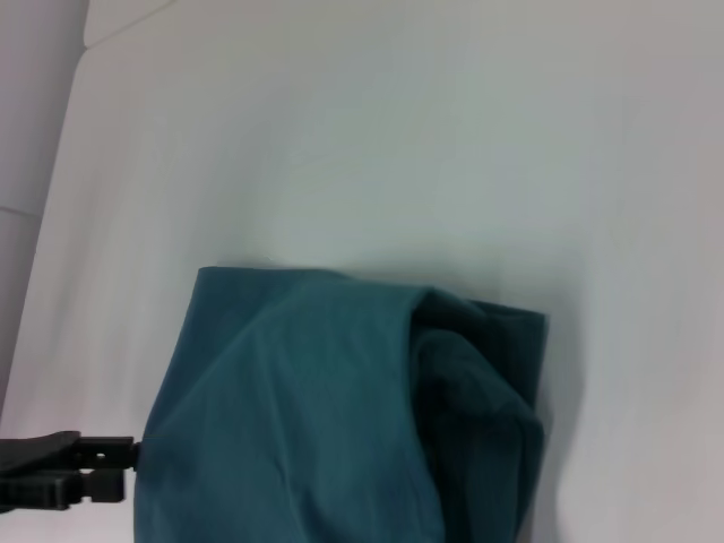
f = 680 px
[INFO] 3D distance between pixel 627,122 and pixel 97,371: 50.2 centimetres.
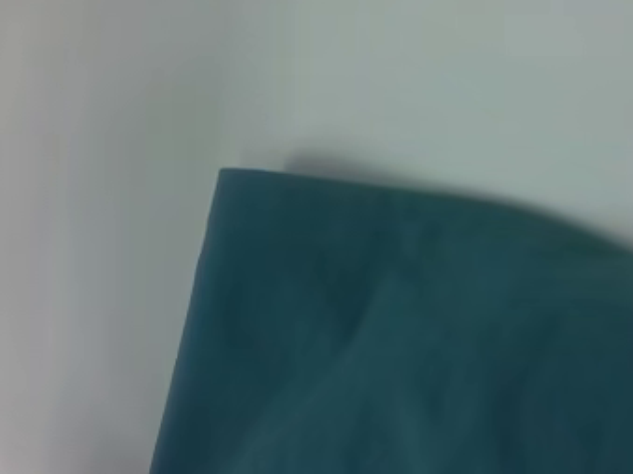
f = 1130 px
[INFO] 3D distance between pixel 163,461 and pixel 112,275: 9.0 centimetres.
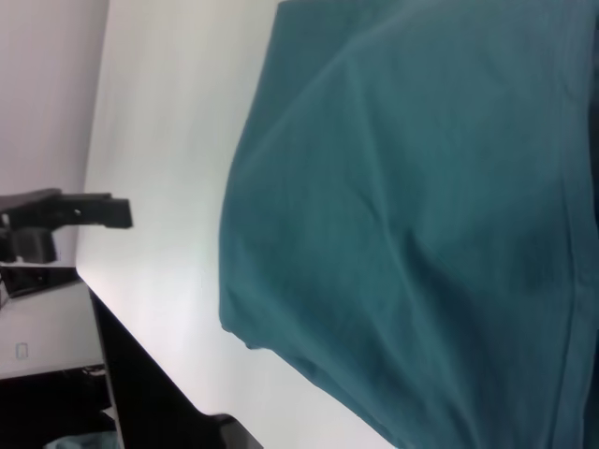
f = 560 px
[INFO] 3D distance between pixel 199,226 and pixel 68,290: 130.1 centimetres.
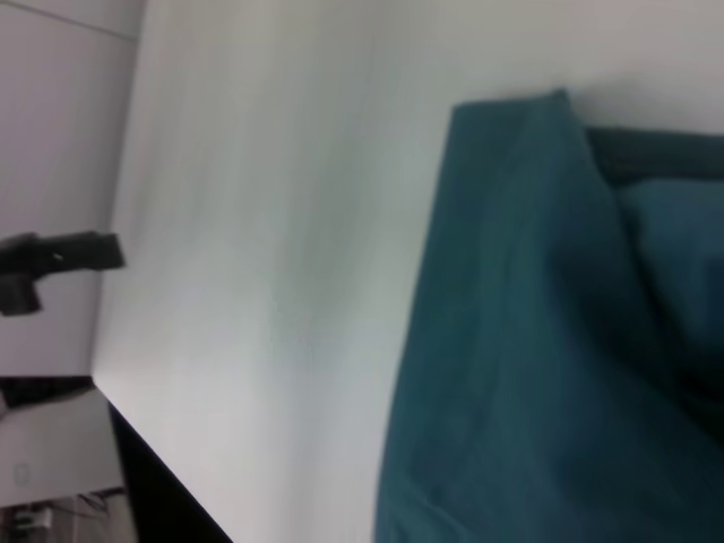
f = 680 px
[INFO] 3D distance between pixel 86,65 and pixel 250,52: 45.3 centimetres.
